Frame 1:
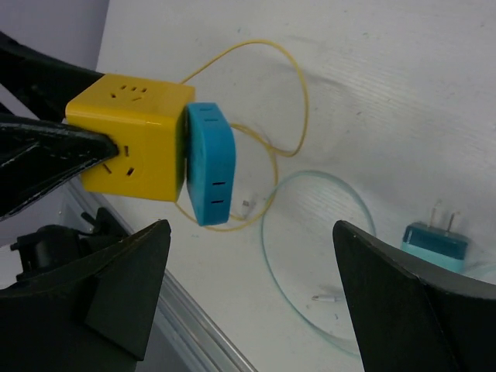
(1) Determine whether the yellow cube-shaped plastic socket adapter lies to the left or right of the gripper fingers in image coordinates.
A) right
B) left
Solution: B)
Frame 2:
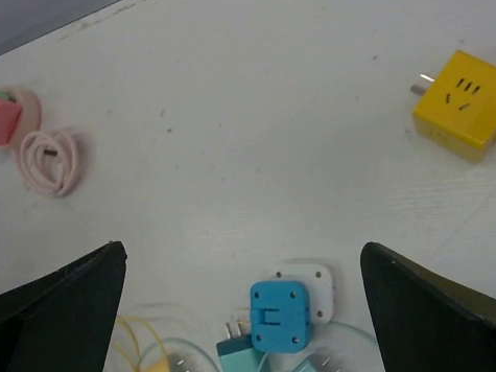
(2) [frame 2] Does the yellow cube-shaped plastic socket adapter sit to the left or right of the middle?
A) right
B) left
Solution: A)
